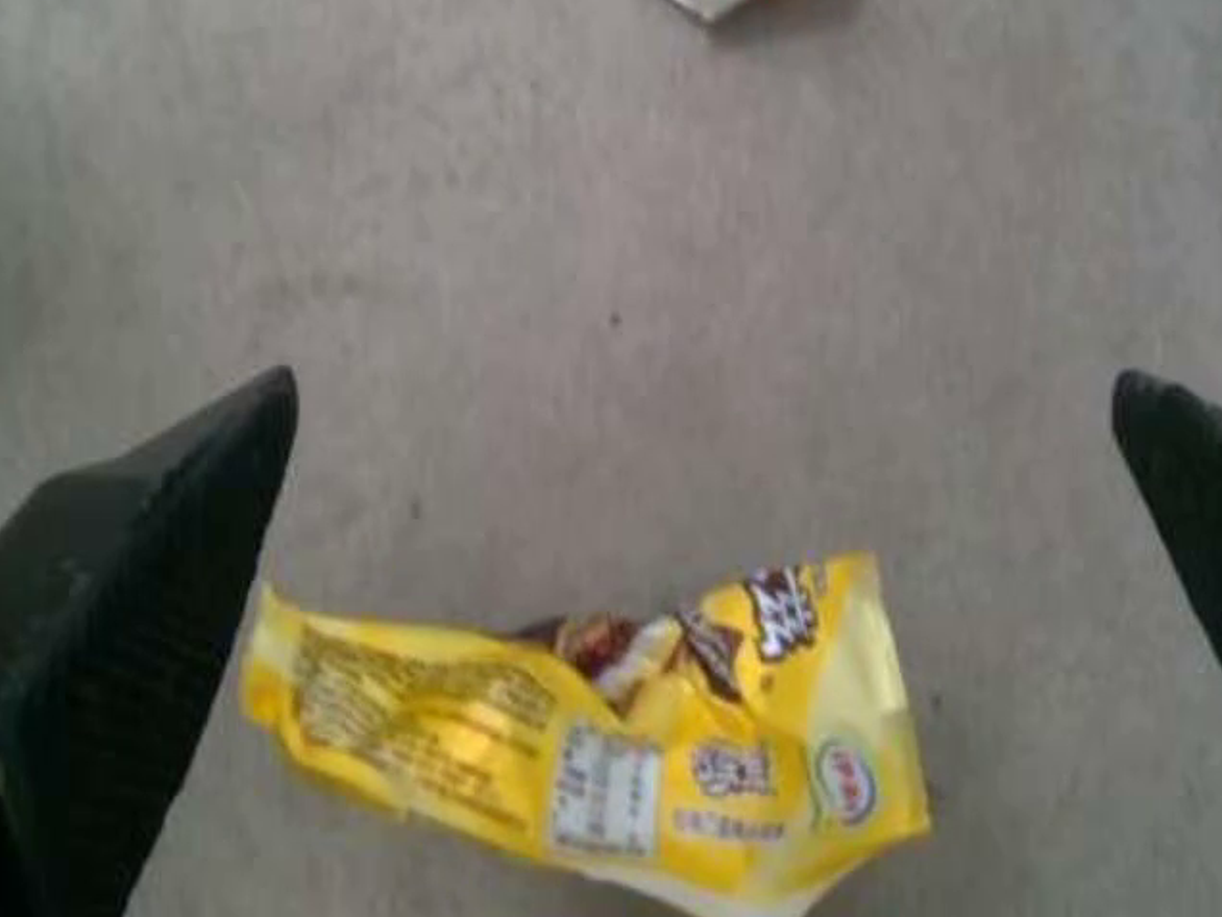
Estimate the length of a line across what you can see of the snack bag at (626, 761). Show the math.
Physical span ≈ 16.5 cm
Opposite edges: (317, 779), (915, 745)
Span in pixels = √((915 - 317)² + (779 - 745)²) = 599 px
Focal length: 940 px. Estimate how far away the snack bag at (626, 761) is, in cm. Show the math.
Distance from the camera = focal length · physical span / span in pixels = 940 · 16.5 / 599 = 25.9 cm
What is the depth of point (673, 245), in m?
0.33
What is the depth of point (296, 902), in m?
0.26
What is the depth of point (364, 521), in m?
0.29
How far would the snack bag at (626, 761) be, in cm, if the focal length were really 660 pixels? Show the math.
Distance from the camera = focal length · physical span / span in pixels = 660 · 16.5 / 599 = 18.2 cm
